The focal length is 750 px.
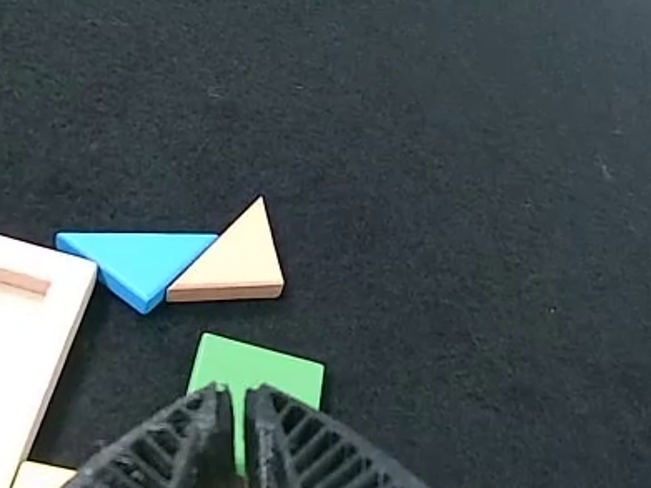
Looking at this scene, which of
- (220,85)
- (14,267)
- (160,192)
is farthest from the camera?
(220,85)

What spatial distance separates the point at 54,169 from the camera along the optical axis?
0.23m

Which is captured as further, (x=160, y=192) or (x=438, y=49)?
(x=438, y=49)

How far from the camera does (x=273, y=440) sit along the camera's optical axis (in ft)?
0.39

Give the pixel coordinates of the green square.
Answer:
(258, 377)

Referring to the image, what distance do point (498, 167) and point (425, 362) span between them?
0.09 m

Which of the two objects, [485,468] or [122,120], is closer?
[485,468]

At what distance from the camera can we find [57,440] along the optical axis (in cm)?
18.0

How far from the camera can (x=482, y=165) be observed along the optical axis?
278mm

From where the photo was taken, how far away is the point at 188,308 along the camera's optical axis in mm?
211

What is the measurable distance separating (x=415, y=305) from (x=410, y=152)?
0.209 feet

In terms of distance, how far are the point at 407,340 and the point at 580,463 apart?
2.34 inches

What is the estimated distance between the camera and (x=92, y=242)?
207mm

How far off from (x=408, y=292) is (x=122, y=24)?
0.14 meters

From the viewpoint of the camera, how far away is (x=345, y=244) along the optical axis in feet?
0.79

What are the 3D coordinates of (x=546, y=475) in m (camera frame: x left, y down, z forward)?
(-0.062, 0.065, 0.213)

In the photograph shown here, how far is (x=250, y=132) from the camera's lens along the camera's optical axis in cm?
25.5

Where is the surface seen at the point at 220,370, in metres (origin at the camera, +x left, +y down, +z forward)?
(0.027, 0.033, 0.193)
